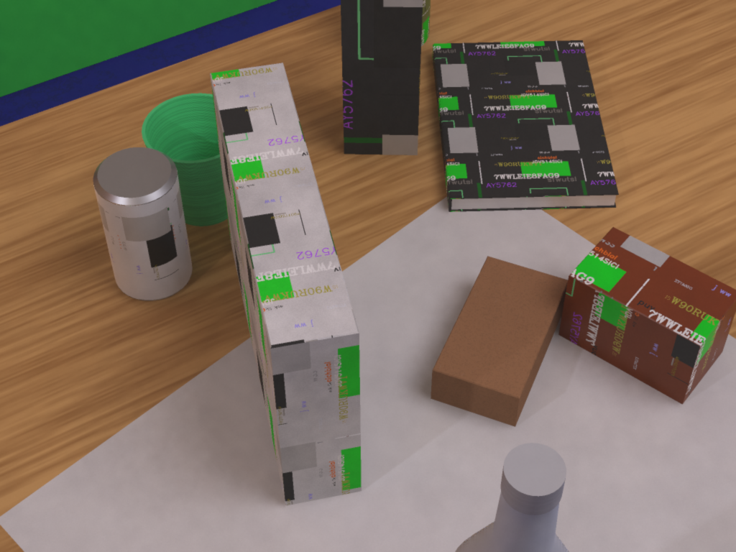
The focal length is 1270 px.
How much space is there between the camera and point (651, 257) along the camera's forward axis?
100.2 cm

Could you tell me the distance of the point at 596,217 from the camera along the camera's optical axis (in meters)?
1.14

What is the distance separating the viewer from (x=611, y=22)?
4.352 feet

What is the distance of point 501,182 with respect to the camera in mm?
1142

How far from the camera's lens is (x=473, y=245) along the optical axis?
111.4cm

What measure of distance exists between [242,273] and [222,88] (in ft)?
0.47

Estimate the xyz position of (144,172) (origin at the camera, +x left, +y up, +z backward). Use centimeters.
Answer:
(17.6, 8.1, -100.1)

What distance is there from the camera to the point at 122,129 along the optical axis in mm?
1218

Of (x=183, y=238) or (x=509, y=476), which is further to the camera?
(x=183, y=238)

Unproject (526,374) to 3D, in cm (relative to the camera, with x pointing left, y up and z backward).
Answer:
(-12.1, -7.5, -97.2)

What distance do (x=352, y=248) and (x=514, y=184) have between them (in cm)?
15.9

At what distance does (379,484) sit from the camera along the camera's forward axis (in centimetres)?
95.1

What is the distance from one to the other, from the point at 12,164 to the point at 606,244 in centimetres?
55.5

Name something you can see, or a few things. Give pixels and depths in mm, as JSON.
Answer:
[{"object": "box", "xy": [499, 341], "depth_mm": 994}]

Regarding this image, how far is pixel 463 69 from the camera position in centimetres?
124.9

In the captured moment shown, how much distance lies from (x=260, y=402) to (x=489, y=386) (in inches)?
7.15

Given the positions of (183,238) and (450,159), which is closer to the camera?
(183,238)

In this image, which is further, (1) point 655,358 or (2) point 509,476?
(1) point 655,358
